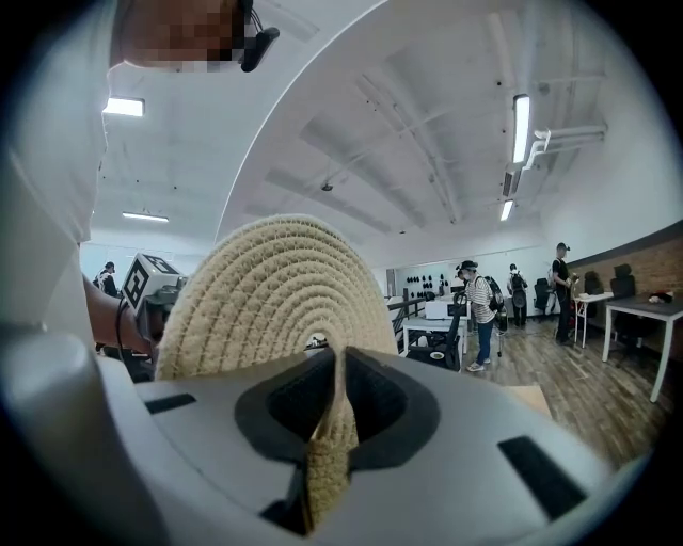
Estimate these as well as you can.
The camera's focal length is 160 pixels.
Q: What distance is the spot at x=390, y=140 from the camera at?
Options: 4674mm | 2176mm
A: 2176mm
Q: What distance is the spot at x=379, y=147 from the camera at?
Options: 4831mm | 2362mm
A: 2362mm
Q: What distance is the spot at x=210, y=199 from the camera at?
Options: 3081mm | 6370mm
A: 3081mm
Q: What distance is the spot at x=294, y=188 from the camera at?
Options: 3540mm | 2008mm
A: 3540mm
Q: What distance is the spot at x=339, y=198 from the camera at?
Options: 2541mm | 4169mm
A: 4169mm
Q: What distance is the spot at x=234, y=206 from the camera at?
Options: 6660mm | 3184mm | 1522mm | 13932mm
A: 1522mm
